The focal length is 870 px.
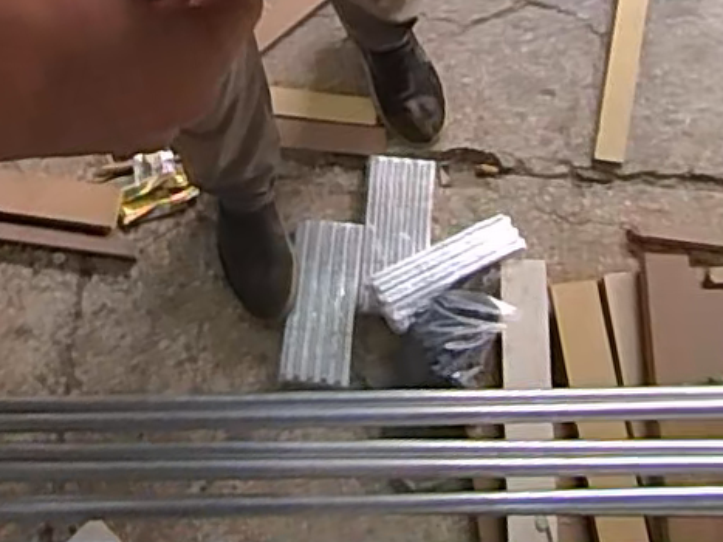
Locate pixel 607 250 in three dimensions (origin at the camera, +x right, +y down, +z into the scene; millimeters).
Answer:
(347, -29, 1250)

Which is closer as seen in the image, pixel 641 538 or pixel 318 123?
pixel 641 538

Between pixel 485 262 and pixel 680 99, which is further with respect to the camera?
pixel 680 99

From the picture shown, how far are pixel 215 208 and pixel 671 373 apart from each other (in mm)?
658

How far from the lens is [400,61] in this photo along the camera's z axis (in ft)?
4.060

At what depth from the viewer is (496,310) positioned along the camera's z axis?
3.836 feet

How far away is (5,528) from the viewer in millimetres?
1083

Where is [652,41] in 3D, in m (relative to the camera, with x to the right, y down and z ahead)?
(0.440, -0.348, 1.356)

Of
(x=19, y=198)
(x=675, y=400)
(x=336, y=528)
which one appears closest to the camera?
(x=675, y=400)

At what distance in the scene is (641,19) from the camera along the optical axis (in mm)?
1342

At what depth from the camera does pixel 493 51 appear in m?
1.331

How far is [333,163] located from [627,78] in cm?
45.7

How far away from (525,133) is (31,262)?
2.404ft

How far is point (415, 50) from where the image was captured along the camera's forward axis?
1.269 metres

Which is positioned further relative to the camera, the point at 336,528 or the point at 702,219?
the point at 702,219

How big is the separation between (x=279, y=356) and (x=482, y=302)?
28.1cm

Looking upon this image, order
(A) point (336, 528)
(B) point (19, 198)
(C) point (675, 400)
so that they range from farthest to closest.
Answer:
(B) point (19, 198) > (A) point (336, 528) > (C) point (675, 400)

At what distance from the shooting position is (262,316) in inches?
45.59

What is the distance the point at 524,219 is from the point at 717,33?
0.437 meters

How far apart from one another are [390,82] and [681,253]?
0.476 metres

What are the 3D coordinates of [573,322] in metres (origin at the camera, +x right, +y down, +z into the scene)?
(0.287, 0.071, 1.193)

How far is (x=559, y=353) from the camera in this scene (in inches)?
46.11

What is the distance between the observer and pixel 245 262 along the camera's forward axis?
46.01 inches
